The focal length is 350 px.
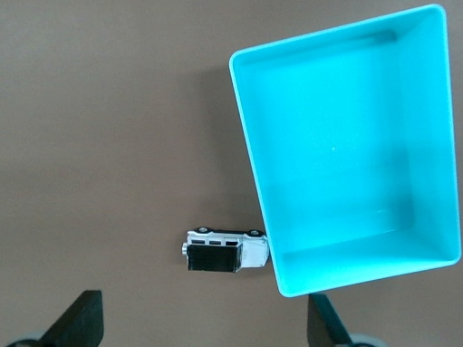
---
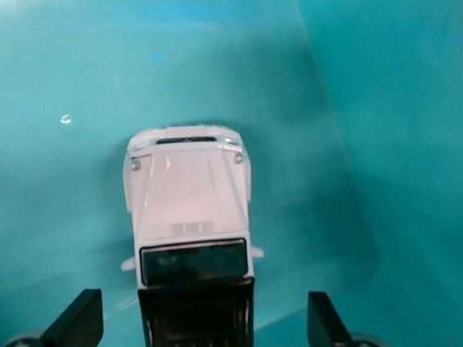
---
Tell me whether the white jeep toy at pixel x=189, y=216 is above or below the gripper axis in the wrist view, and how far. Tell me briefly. 4.5 cm up relative to the gripper axis.
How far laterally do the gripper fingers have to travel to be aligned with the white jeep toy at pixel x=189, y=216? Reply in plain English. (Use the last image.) For the white jeep toy at pixel x=189, y=216: 0.6 cm to the left.
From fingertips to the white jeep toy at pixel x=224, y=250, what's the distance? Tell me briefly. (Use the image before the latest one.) My estimate: 35.4 cm.
